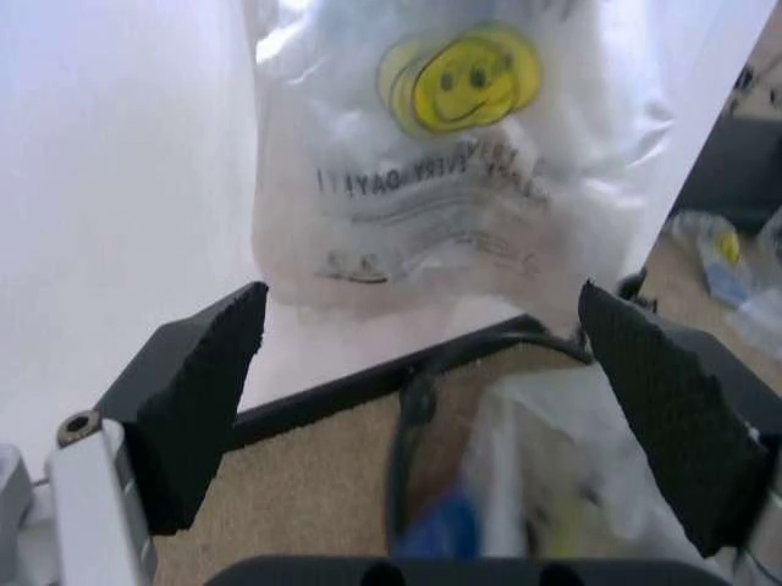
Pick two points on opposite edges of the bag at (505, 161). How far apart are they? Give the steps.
True size ≈ 30.7 cm
Edge pixels: (258, 161), (655, 161)
Size in pixels = 655 - 258 = 397 px
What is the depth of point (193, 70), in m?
0.294
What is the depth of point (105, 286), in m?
0.347
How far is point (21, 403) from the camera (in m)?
0.371
